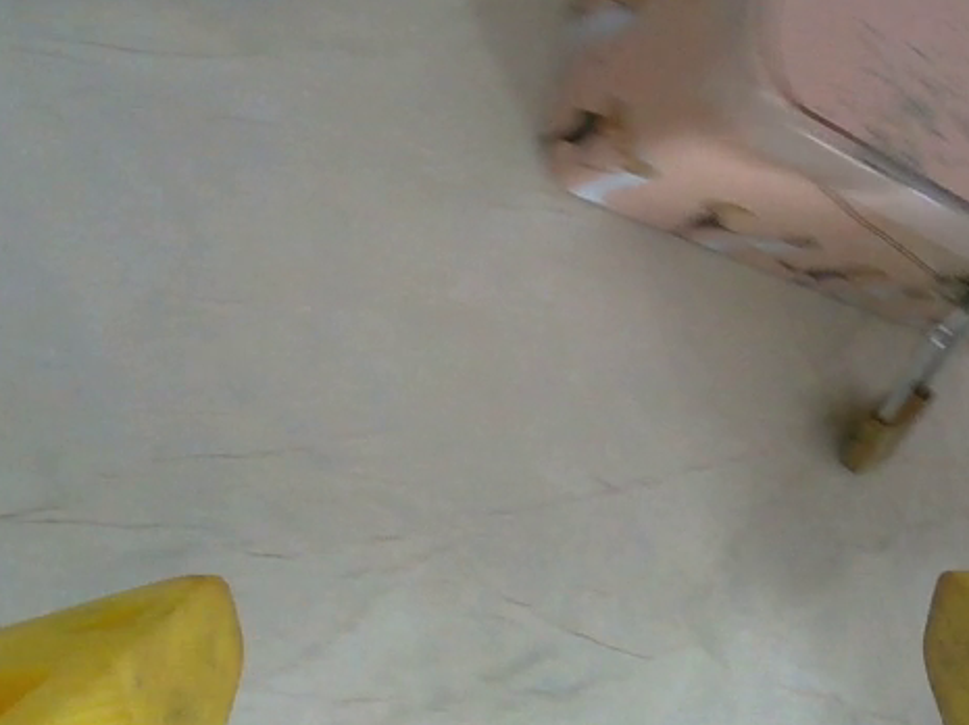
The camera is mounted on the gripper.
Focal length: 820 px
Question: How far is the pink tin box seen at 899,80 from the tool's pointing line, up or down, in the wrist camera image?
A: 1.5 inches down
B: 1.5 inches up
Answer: B

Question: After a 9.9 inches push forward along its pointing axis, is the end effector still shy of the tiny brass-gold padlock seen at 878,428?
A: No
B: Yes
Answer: A

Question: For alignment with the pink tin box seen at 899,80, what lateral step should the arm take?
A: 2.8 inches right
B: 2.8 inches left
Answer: A

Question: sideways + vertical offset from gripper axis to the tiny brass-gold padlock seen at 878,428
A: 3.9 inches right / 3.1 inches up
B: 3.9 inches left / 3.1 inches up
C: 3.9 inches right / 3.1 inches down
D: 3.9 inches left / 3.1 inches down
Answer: C

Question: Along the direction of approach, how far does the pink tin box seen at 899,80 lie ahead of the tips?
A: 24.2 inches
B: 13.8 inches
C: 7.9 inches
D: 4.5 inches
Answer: D

